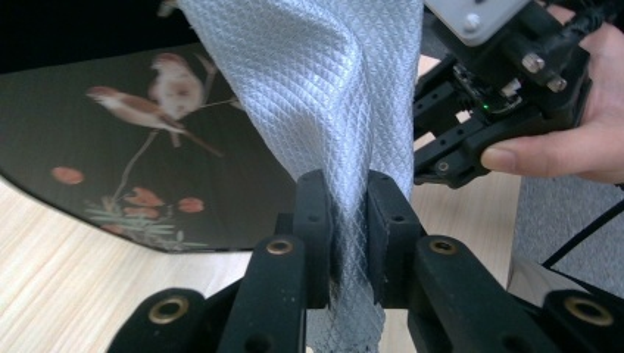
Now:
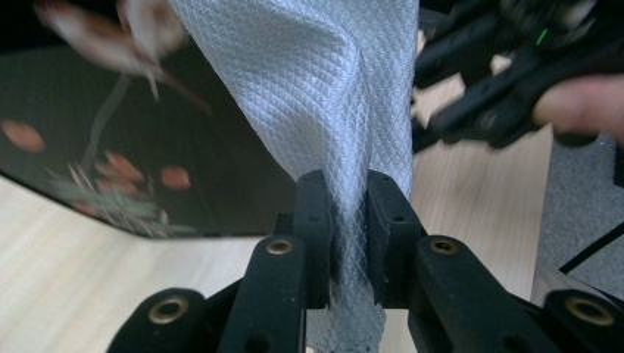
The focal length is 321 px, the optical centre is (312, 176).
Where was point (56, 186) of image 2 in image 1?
[91, 212]
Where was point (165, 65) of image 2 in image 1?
[185, 122]
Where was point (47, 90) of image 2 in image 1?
[91, 145]
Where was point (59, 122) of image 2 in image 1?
[98, 167]
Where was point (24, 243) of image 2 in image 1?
[59, 260]
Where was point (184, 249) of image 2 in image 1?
[198, 261]
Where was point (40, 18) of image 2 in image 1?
[92, 99]
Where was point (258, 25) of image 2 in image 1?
moved
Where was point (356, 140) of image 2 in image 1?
moved
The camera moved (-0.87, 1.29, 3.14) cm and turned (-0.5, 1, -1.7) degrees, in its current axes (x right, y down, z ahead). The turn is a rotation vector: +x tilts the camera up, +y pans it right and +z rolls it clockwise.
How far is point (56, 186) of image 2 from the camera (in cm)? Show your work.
In image 1: (91, 212)
Lens distortion: small
Without the rotation = (91, 212) rotated by (0.5, -1, 1.7) degrees = (82, 203)
Disparity in x = 82 - 56 = 26 px
Pixels from centre = 82 - 312 = -230 px
Depth = (focal length * move right - pixels from centre * move ahead) / disparity = (321 * (-0.87) - (-230) * 3.14) / 26 = (-279.27 - (-722.2)) / 26 = 442.93 / 26 = 17.0 cm
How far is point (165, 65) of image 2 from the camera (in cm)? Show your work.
In image 1: (185, 122)
Lens distortion: small
Without the rotation = (185, 122) rotated by (0.5, -1, 1.7) degrees = (180, 115)
Disparity in y = 115 - 65 = 50 px
Pixels from centre = 115 - 176 = -61 px
Depth = (focal length * move down - pixels from centre * move ahead) / disparity = (321 * 1.29 - (-61) * 3.14) / 50 = (414.09 - (-191.54)) / 50 = 605.63 / 50 = 12.1 cm
